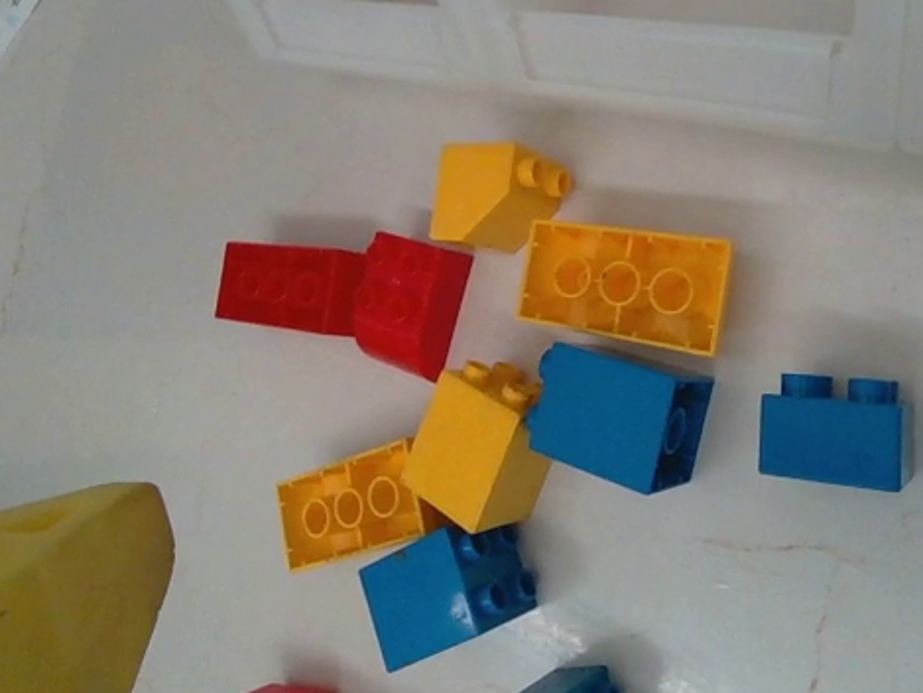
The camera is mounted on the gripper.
(1) Which direction, left or right, must x grow across the image so that the yellow square lego at <473, 465> gets a smaller x than the blue lego at <853, 443>?
Solution: Right.
(2) Imagine a barrier running down the left edge of the frame. Which would be nearer to it sideways, the blue lego at <853, 443> or the blue block at <620, 420>?
Solution: The blue block.
(3) If someone pokes the left side of the blue block at <620, 420> from the camera's perspective, does it slide farther or closer with respect to the yellow square lego at <473, 465>?
Solution: Farther.
